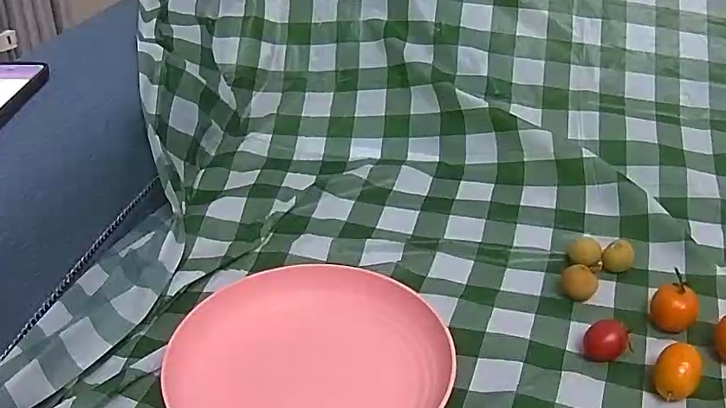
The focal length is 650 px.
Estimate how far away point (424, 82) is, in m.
0.667
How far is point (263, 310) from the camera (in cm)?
47.6
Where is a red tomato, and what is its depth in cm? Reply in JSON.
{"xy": [607, 339], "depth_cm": 44.4}
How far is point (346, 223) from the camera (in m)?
0.579
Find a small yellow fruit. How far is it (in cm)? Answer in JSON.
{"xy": [579, 284], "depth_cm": 49.9}
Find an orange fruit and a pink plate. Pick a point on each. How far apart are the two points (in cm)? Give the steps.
Orange fruit: pixel (680, 362), depth: about 41.1 cm
Pink plate: pixel (314, 370), depth: about 43.7 cm
Gap in the image plane: about 24.9 cm
Depth gap = 43.7 - 41.1 = 2.6 cm
Straight-line distance = sqrt(gap in the image plane^2 + depth gap^2) = sqrt(24.9^2 + 2.6^2) = 25.0 cm
